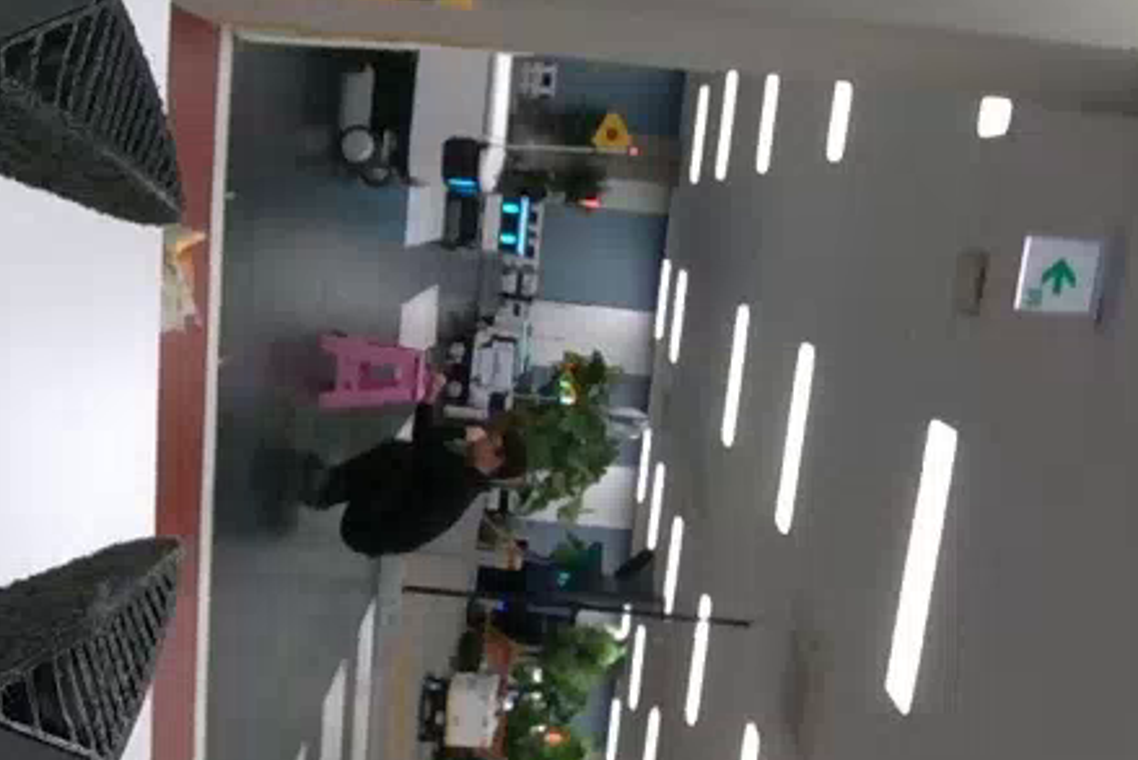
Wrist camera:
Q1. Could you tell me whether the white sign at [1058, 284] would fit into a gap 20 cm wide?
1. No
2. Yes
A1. 1

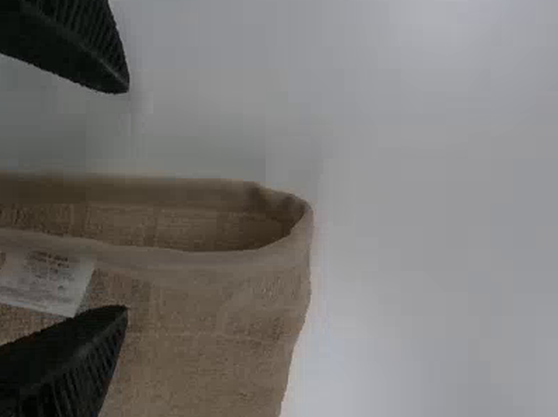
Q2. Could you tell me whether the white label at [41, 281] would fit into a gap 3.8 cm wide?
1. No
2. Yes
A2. 2

